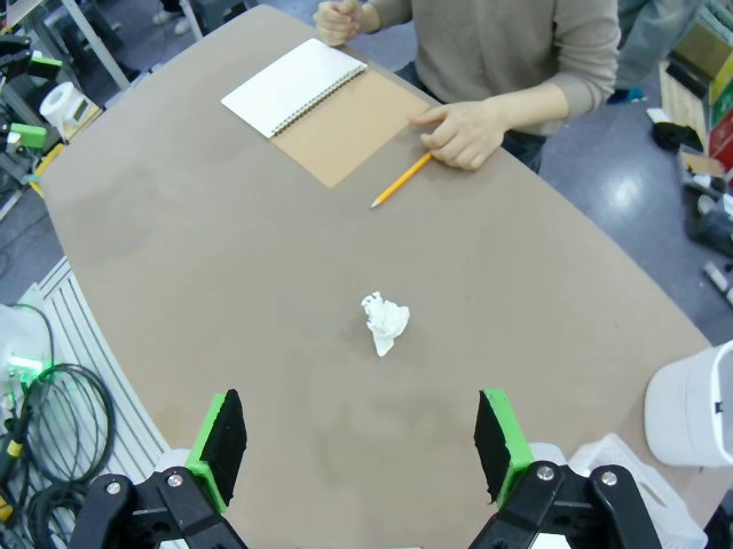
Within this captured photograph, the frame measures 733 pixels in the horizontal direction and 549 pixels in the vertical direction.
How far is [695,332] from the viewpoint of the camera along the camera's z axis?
0.437 m

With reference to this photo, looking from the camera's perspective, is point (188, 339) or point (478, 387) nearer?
point (478, 387)

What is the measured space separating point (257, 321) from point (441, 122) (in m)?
0.349

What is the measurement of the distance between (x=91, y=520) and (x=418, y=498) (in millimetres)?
401

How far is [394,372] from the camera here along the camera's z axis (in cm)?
45.9

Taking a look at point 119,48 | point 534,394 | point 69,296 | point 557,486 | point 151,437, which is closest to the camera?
point 557,486

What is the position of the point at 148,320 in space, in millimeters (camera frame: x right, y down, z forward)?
(-291, 49, 503)

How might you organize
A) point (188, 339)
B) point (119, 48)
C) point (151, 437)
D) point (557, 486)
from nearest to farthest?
point (557, 486) → point (188, 339) → point (151, 437) → point (119, 48)

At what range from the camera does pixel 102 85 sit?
2.028m

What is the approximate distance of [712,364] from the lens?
0.300 metres

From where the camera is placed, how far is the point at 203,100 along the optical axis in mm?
635

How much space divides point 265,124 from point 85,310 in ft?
1.608

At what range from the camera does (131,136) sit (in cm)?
62.6

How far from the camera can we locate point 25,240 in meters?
1.664

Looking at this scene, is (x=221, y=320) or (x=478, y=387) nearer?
(x=478, y=387)

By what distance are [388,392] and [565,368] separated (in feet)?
0.685

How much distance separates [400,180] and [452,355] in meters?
0.236

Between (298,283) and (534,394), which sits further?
(298,283)

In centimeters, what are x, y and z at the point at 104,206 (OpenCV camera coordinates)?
(-42.5, -12.6, 57.7)

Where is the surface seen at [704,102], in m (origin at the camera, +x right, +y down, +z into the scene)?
(1.964, -1.056, 1.662)

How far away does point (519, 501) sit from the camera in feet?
0.257

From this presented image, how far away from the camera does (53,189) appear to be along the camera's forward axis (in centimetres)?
60.8

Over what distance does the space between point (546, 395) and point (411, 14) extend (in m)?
0.730
